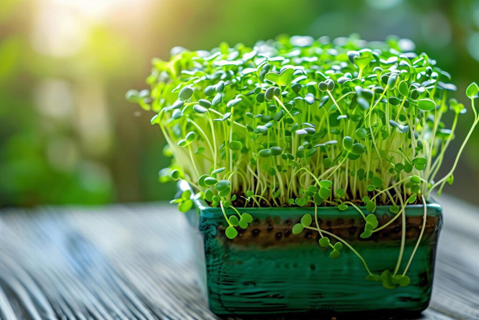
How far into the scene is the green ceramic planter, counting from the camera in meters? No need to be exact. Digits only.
0.35
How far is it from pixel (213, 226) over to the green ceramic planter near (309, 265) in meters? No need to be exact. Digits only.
0.05
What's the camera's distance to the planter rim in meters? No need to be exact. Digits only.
0.34
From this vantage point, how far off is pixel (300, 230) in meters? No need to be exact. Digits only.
0.34
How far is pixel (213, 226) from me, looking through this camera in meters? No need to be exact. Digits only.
0.34
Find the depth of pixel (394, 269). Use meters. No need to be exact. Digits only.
0.35
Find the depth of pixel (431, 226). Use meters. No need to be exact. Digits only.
0.34
